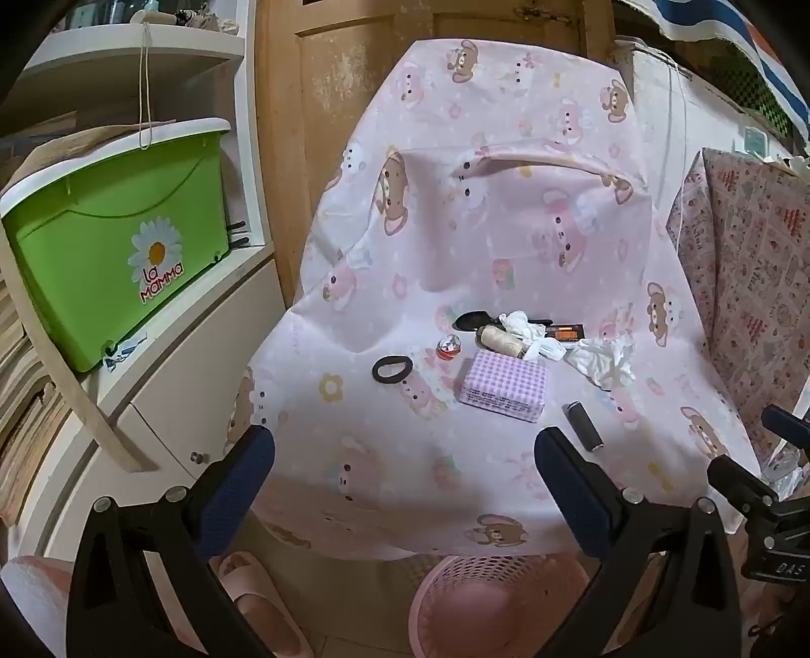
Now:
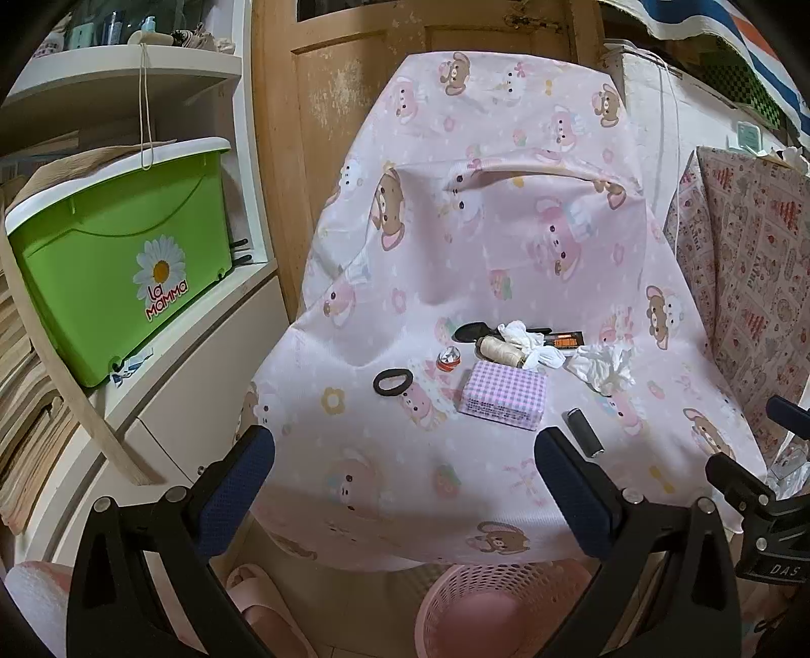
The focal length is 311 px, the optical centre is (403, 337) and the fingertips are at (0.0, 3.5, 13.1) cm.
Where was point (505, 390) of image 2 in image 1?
[507, 381]
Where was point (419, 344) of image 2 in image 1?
[419, 332]
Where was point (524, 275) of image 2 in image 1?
[528, 266]
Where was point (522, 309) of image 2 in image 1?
[524, 299]
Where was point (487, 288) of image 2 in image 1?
[490, 278]
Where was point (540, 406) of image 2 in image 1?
[541, 398]
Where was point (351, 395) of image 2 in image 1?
[349, 382]
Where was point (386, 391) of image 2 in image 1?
[385, 378]
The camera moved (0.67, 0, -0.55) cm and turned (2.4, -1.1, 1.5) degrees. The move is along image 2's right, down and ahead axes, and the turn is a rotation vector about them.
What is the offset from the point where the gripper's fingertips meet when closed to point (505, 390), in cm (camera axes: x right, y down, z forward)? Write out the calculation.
In image 1: (507, 381)
Lens distortion: small
Corrected for the turn = (507, 381) rotated by (-2.4, 1.1, -1.5) degrees = (516, 392)
Disparity in x = 516 - 505 = 11 px
Pixels from centre = 516 - 403 = 113 px
Depth = (focal length * move right - pixels from centre * move ahead) / disparity = (311 * 0.67 - 113 * (-0.55)) / 11 = (208.37 - (-62.15)) / 11 = 270.52 / 11 = 24.6 cm
Right of the camera ~ 8.5 cm
Down from the camera ~ 4.4 cm
Offset = (right, down, depth) - fingertips = (8.5, 4.4, 24.6) - (0.0, 3.5, 13.1) = (8.5, 0.9, 11.5) cm
Would the fingertips close on that exact spot? no
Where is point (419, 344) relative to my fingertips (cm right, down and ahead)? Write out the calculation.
In image 1: (419, 332)
Lens distortion: small
Corrected for the turn = (419, 332) rotated by (-2.4, 1.1, -1.5) degrees = (425, 345)
Disparity in x = 425 - 419 = 6 px, too small to triangulate
Estimated depth ~ 34.5 cm
Right of the camera = (x - centre x) * depth / focal length = (419 - 403) * 34.5 / 311 = 1.8 cm
Down from the camera = (y - centre y) * depth / focal length = (344 - 337) * 34.5 / 311 = 0.8 cm
Offset = (right, down, depth) - fingertips = (1.8, 0.8, 34.5) - (0.0, 3.5, 13.1) = (1.8, -2.7, 21.4) cm
Would the fingertips close on that exact spot? no
